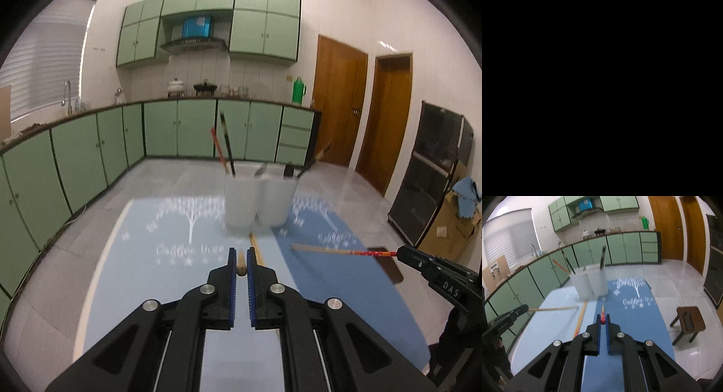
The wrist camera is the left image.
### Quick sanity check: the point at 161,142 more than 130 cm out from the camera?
Yep.

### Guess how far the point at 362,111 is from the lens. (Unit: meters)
About 2.155 m.

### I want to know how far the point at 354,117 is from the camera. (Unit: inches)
About 88.3 in.

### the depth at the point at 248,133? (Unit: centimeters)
About 198.8 cm.

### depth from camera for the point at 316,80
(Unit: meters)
About 2.007 m.

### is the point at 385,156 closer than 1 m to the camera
Nope.

